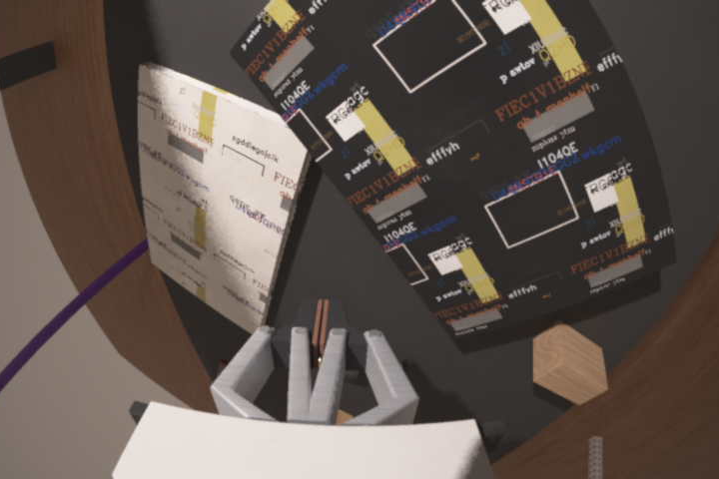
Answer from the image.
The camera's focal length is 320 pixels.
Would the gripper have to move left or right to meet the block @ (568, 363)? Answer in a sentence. Measured against the claw, the block @ (568, 363) lies right.
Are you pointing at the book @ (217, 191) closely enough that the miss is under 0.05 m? No.
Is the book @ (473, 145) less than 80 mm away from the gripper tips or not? No.
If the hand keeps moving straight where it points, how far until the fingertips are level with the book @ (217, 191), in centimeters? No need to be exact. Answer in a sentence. The forward distance from the fingertips along the gripper's axis to the book @ (217, 191) is 9 cm.
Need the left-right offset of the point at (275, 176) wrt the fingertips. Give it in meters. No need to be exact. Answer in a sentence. With respect to the gripper tips, the lateral displacement of the point at (275, 176) is 0.03 m to the left.
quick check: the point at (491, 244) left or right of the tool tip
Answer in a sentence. Horizontally, the point at (491, 244) is offset from the gripper to the right.
